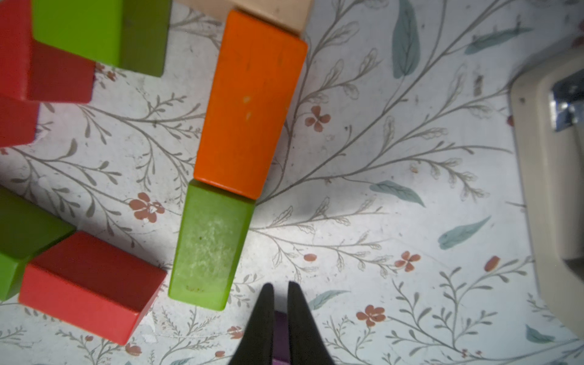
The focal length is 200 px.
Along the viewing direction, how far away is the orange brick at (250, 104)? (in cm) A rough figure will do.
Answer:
Approximately 8 cm.
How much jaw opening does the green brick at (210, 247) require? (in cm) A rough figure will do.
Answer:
Approximately 3 cm.
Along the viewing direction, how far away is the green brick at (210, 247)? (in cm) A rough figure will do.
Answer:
Approximately 10 cm.
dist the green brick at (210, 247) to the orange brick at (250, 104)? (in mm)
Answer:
Approximately 62 mm.
